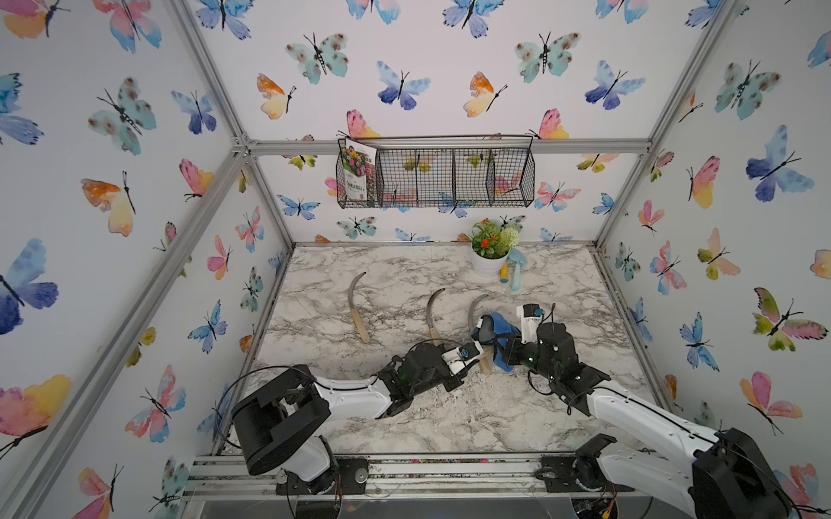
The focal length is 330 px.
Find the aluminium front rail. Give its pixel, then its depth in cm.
(217, 476), 76.0 cm
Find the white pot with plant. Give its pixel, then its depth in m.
(491, 245), 1.027 m
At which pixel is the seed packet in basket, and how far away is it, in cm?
(356, 158), 89.4 cm
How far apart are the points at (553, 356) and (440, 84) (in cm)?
72.2
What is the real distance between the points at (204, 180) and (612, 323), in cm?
121.7
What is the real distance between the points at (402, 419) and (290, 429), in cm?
45.1
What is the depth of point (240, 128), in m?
0.913
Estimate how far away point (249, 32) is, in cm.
75.6
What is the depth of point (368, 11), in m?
0.735
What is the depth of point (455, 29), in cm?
75.3
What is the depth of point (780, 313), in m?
0.614
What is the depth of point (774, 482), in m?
0.420
